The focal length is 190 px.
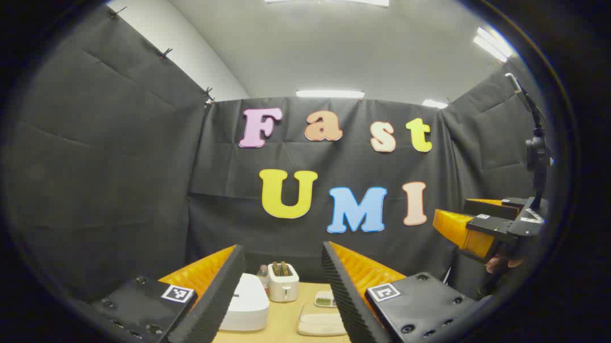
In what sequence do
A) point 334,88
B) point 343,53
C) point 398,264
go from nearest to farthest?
point 398,264, point 343,53, point 334,88

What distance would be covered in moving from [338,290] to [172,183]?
121.9cm

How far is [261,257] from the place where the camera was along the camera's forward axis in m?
1.016

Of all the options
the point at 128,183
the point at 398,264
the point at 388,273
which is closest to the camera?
the point at 388,273

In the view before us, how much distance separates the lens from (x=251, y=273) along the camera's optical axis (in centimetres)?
98.3

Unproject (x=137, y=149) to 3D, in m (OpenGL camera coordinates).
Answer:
(-0.908, 0.132, -0.671)

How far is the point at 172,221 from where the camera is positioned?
90.1 centimetres

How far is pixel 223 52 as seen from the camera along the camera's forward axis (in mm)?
2118

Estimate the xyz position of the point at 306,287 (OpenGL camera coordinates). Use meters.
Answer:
(0.032, -0.791, -0.887)

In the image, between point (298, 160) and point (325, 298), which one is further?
point (298, 160)

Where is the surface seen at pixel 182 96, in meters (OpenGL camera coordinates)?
(-0.879, 0.633, -0.997)

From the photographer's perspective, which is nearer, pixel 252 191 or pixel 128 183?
pixel 128 183

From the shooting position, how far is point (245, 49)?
209.3 centimetres

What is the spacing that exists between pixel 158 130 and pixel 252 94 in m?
2.893

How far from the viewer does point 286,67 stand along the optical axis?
2508mm

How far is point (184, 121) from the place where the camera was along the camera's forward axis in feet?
3.439

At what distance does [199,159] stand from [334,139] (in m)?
0.973

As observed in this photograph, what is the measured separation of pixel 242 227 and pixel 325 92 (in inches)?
109.85

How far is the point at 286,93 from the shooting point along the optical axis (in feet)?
10.494

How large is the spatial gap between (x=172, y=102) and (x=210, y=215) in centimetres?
93.2

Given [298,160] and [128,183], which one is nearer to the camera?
[128,183]

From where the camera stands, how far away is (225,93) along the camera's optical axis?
2.404m

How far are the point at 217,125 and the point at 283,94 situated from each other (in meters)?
2.385
